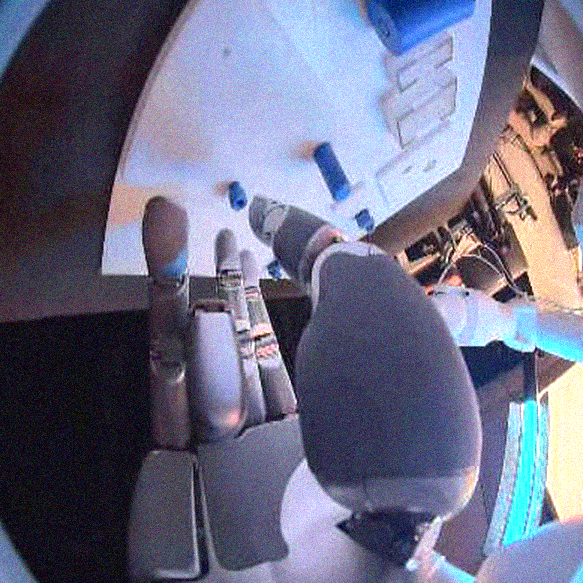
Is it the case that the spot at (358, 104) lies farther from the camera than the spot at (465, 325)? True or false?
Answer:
False.
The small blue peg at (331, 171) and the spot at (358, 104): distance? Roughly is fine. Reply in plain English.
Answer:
I get 54 millimetres.
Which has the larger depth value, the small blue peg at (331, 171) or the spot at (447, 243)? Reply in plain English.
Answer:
I'd go with the spot at (447, 243).
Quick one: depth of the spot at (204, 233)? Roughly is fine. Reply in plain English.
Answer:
Depth: 187 millimetres.
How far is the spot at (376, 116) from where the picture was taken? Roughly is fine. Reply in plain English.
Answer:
Maybe 145 millimetres.
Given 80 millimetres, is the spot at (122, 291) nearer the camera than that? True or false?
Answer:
False.
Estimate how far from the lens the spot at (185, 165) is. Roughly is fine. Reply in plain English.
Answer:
It's about 119 millimetres away.
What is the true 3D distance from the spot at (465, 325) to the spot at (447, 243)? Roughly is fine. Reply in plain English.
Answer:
It's about 1143 millimetres.
